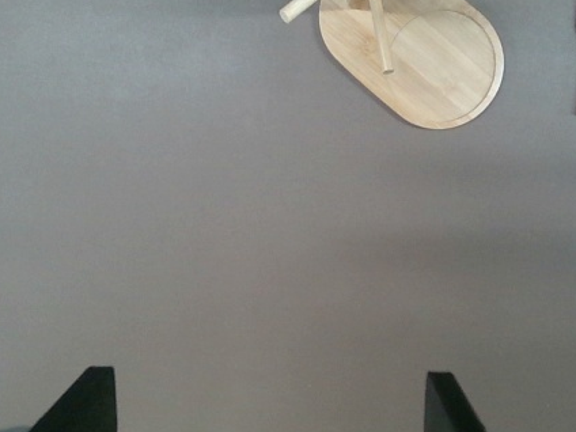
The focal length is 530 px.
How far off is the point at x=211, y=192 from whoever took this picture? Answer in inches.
24.1 inches
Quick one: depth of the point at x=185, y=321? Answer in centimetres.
65.0 centimetres
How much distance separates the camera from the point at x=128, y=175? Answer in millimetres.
612 millimetres
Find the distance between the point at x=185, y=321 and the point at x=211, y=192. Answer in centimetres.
16.4 centimetres
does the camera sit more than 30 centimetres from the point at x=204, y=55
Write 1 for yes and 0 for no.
1
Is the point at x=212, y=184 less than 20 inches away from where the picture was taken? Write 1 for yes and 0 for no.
0
